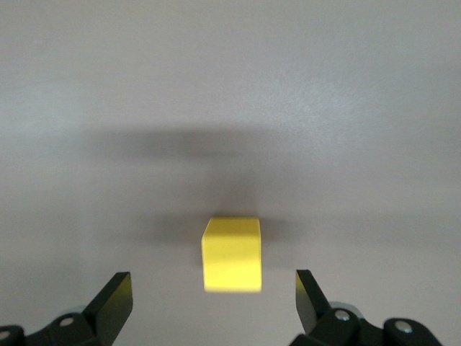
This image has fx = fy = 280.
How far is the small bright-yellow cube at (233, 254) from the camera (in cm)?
23.7
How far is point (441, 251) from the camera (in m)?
0.268
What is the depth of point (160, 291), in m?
0.294
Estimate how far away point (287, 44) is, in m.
0.247
